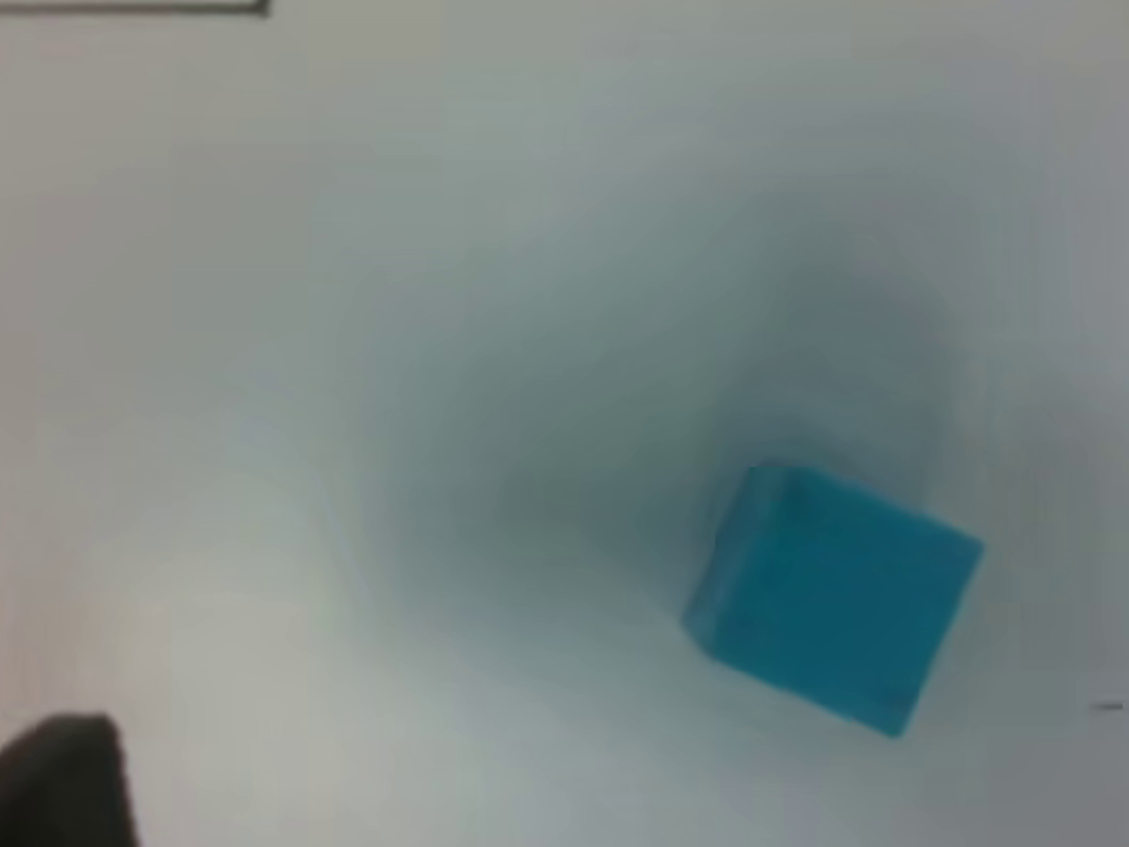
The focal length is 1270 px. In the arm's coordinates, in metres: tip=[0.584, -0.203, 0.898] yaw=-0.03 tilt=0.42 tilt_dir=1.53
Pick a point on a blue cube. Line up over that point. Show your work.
Blue cube: pixel (830, 591)
Spot straight below the gripper: (590, 601)
Gap right in the picture ≈ 0.044 m
Gap up in the picture ≈ 0.006 m
Picture right, in the arm's axes = (cos(yaw), sin(yaw)) = (cos(-0.03), sin(-0.03)) = (1.000, -0.030)
Picture up, in the arm's axes = (-sin(yaw), cos(yaw)) = (0.030, 1.000)
Move = gap right · picture right + gap up · picture up = 0.044 · (1.000, -0.030) + 0.006 · (0.030, 1.000) = (0.044, 0.005) m
New position = tip + move = (0.584, -0.203) + (0.044, 0.005) = (0.628, -0.198) m
Distance to move = √(0.044² + 0.005²) = 0.044 m
Lined up already (within 0.02 m)? 0.044 ≥ 0.02, so no
